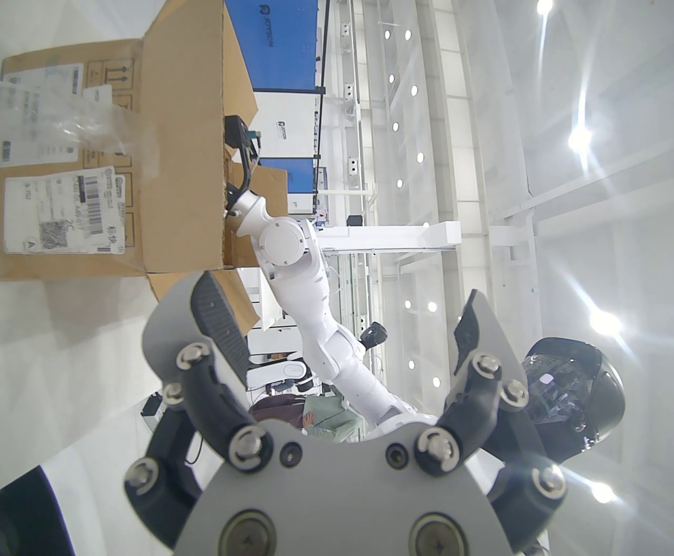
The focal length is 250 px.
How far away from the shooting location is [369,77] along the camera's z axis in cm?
645.3

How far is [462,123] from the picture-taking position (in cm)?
504.1

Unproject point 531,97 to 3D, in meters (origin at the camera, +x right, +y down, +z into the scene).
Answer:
(3.119, -3.019, 3.948)

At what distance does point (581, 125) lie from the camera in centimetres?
335.6

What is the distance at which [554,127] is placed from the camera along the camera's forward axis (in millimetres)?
3712

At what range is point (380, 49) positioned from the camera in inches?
251.87

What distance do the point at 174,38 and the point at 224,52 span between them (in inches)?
7.18

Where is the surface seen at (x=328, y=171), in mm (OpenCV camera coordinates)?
(-403, -2687, 6364)

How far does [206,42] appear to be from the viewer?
183mm

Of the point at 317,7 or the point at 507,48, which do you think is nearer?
the point at 317,7

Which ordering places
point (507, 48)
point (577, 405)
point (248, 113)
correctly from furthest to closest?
point (507, 48) → point (248, 113) → point (577, 405)

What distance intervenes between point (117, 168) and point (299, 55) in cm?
286.2

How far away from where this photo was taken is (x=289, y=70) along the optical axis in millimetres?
2435

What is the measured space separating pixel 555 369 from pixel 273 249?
1.789 feet

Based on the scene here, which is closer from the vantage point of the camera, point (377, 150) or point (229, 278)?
point (229, 278)

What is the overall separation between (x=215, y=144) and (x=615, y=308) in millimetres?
4966

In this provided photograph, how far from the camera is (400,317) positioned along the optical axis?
22.465ft

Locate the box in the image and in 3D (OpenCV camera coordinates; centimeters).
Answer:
(158, 158), at (-16.1, -10.3, 20.9)
